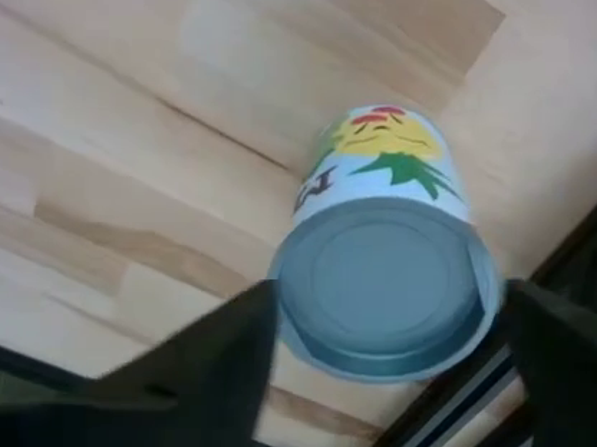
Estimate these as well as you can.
In the approach direction, what's the distance between the fingertips and the can (inches)? Answer: Around 0.3 inches forward.
